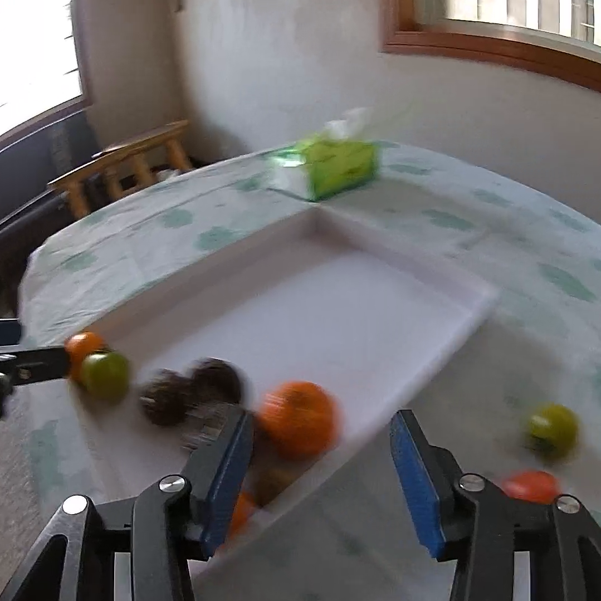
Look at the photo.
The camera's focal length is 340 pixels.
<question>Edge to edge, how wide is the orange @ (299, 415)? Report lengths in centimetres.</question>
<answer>about 3.8cm</answer>
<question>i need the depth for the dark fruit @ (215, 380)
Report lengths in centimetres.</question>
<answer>about 18.5cm</answer>
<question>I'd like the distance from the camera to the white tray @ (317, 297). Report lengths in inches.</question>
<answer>about 11.0in</answer>
